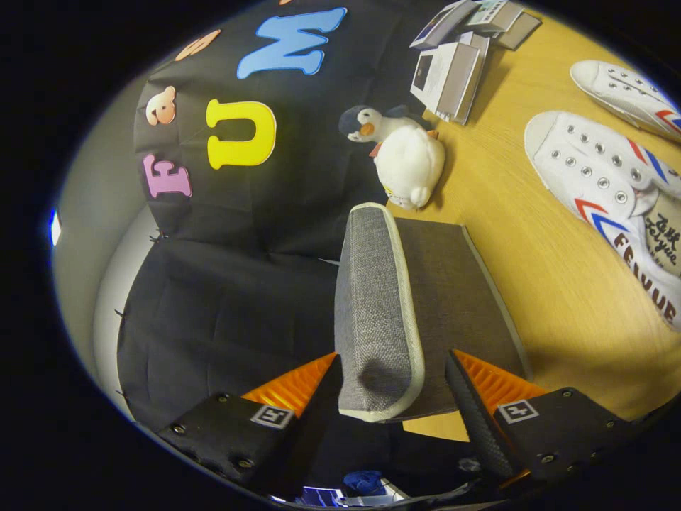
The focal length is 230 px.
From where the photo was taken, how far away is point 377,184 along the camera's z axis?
0.833 m

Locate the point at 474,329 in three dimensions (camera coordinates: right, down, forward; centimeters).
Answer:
(12.6, 8.3, 18.7)

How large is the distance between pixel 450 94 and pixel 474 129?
0.282 feet

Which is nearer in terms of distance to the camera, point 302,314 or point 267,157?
point 267,157

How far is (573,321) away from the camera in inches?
4.70

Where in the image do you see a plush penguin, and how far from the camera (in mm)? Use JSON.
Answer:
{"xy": [400, 153], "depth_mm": 379}

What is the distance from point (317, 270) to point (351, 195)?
0.452 m

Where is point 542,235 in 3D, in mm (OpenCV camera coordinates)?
(204, -27, 173)

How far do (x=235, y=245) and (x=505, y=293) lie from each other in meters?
1.225

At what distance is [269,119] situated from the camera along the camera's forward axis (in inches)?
25.04

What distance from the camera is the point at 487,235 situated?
27.1 cm

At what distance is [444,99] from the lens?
24.6 centimetres

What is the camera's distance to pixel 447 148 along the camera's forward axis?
0.373 meters

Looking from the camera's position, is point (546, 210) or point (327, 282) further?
point (327, 282)

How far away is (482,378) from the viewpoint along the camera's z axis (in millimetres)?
86

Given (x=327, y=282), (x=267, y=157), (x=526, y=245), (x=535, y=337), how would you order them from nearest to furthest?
1. (x=535, y=337)
2. (x=526, y=245)
3. (x=267, y=157)
4. (x=327, y=282)

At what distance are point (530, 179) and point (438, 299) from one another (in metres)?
0.194

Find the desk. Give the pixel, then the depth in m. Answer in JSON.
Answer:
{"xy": [556, 284], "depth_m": 0.149}

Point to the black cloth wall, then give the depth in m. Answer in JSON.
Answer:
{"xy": [230, 305], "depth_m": 0.933}

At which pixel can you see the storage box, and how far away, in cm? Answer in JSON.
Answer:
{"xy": [460, 305], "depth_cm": 20.7}

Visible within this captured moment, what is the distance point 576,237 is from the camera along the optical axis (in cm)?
12.7
